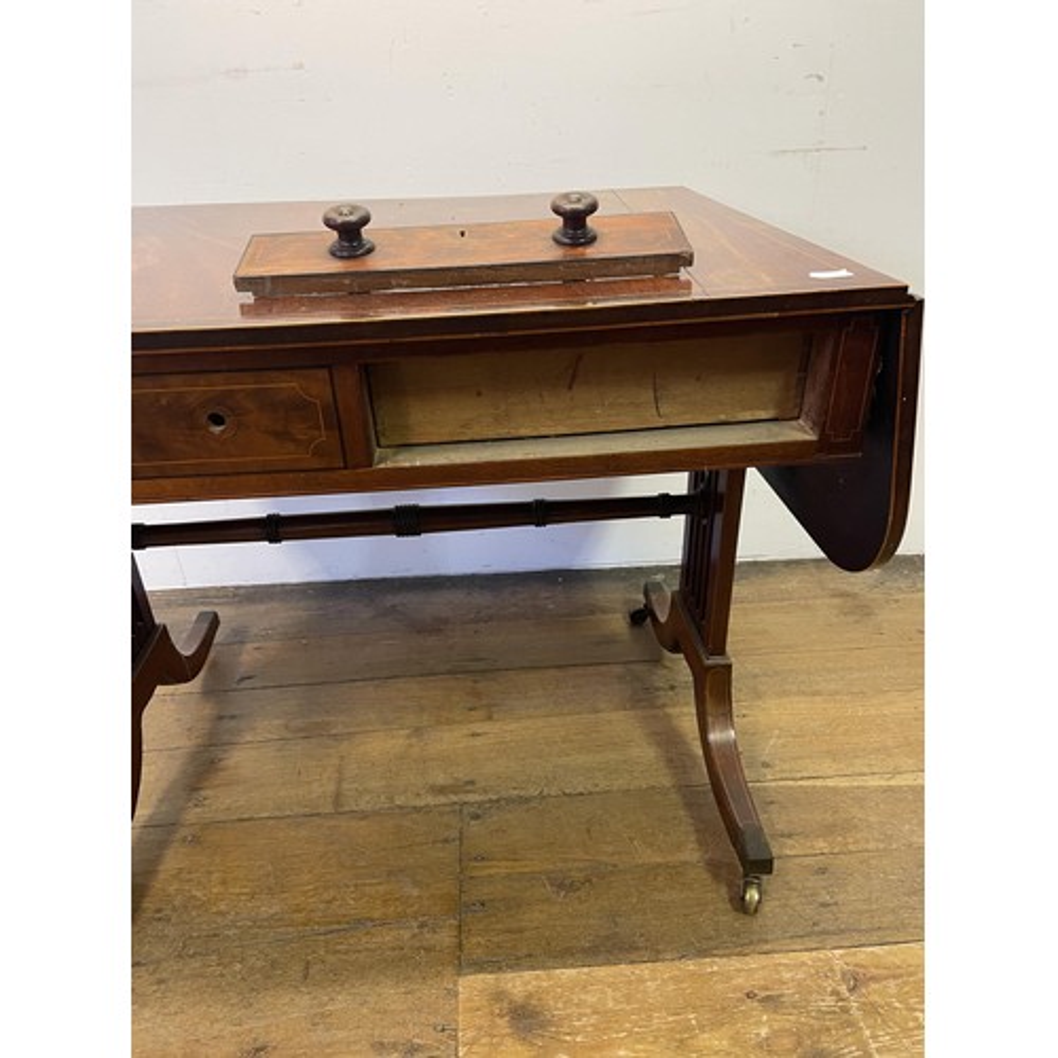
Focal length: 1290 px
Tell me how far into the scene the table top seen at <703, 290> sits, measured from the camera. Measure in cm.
about 122.0 centimetres
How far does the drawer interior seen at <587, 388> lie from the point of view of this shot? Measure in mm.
about 1267 millimetres
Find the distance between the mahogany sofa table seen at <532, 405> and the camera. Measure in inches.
about 49.8 inches
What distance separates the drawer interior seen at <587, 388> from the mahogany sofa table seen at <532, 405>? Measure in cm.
about 5.6 centimetres
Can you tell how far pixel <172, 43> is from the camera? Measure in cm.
about 189.5 centimetres
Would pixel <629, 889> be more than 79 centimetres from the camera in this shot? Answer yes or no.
yes
